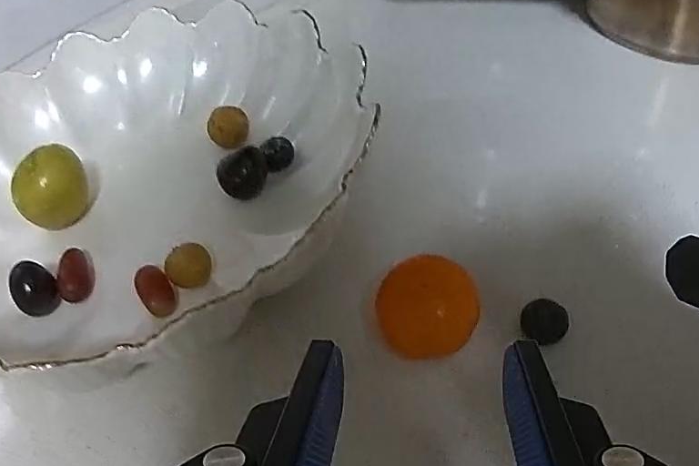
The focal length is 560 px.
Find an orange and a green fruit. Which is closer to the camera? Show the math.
Orange: pixel (426, 303), depth ≈ 22.8 cm
Green fruit: pixel (52, 188), depth ≈ 26.0 cm
Comparison: 22.8 < 26.0
Answer: orange
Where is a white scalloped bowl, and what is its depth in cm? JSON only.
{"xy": [127, 102], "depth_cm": 34.6}
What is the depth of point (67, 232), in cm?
28.1
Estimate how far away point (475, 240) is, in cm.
29.3
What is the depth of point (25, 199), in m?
0.254
